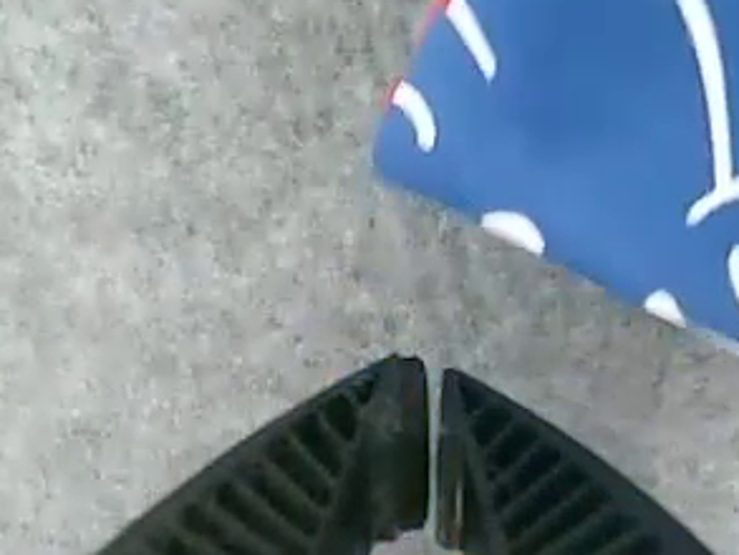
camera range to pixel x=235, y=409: 24.5 cm
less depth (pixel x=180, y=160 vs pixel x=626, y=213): Pixel x=626, y=213
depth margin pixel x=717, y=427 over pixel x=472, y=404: 10.8 cm
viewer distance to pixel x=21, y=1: 20.7 cm
